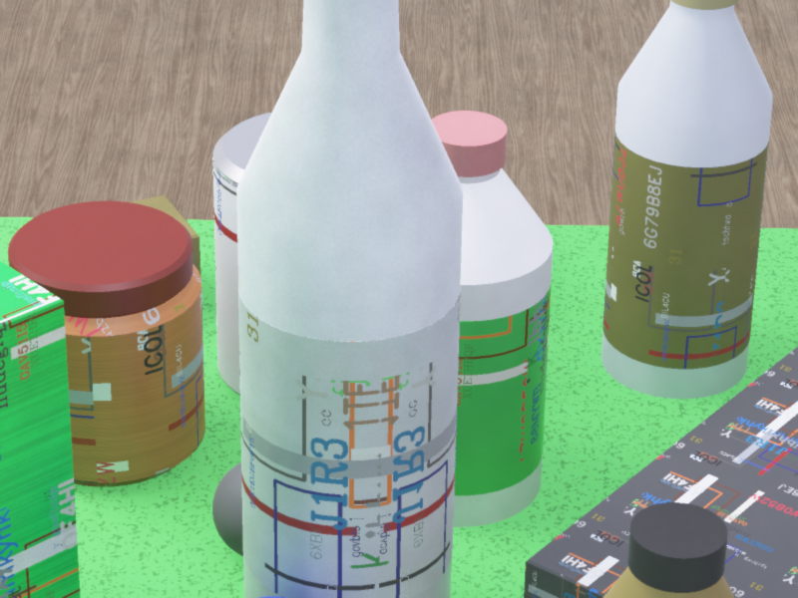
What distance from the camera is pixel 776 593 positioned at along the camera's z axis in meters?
0.902

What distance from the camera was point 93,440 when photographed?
3.396 feet

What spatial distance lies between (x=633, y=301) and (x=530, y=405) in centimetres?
10.4

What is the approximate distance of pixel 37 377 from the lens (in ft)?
2.835

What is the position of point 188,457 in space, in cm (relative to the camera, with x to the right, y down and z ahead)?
(-8.6, 6.5, 107.3)

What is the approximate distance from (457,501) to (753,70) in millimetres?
214

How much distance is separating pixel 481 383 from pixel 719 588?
210 millimetres

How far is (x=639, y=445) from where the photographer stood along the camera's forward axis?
1.086 meters

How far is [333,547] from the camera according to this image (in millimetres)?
906

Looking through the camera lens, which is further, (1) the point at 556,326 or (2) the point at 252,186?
(1) the point at 556,326

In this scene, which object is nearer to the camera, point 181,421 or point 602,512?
point 602,512

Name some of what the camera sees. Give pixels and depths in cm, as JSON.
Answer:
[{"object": "jar", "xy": [123, 334], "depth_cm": 101.3}]

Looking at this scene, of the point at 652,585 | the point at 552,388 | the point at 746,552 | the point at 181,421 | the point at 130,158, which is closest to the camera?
the point at 652,585

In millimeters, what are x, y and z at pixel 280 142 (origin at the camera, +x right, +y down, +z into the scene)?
(-38, -51, 853)

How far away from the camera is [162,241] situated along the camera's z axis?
1.036 metres

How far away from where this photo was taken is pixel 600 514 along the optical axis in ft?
3.090

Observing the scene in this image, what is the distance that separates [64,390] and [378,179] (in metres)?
0.129

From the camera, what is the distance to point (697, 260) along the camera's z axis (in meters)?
1.083
